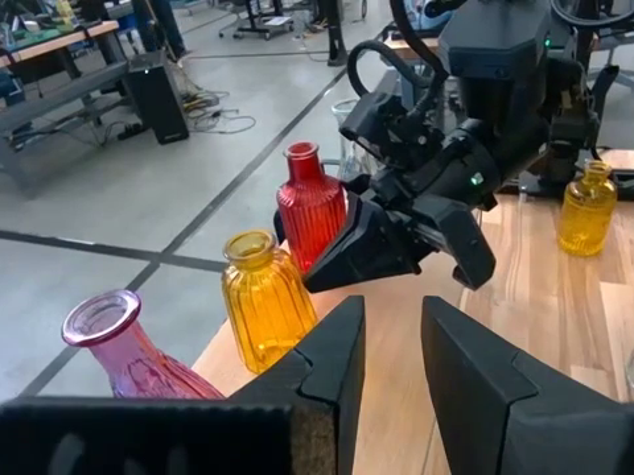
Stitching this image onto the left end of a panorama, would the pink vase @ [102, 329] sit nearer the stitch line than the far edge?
No.

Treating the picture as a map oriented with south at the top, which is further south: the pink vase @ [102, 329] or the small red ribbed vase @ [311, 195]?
The small red ribbed vase.

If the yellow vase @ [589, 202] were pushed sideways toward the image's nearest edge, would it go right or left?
Right.

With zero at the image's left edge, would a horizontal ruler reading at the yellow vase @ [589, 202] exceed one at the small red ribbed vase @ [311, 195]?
Yes.

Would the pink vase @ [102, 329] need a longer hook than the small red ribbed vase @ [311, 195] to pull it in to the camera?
No.

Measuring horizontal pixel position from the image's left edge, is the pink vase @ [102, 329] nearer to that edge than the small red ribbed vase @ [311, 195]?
Yes.

